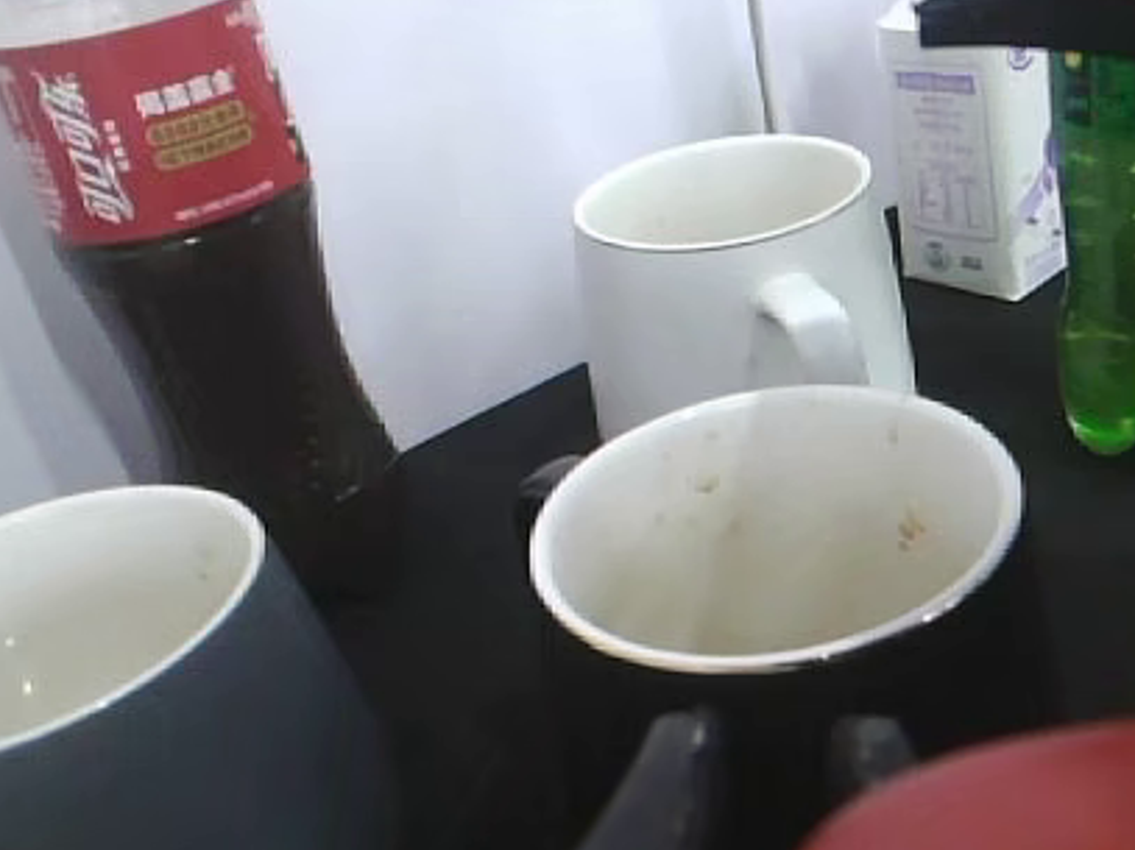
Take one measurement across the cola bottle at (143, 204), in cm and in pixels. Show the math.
Actual size ≈ 5.8 cm
Edge pixels: (52, 235), (306, 151)
Size in pixels = √((306 - 52)² + (235 - 151)²) = 268 px
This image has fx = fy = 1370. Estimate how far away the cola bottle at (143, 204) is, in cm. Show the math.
Depth = focal length × actual size / size in pixels = 1370 × 5.8 / 268 = 29.6 cm
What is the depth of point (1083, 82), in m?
0.316
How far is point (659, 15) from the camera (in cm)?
46.4
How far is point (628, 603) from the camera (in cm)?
23.9
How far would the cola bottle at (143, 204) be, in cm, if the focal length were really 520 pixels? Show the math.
Depth = focal length × actual size / size in pixels = 520 × 5.8 / 268 = 11.3 cm
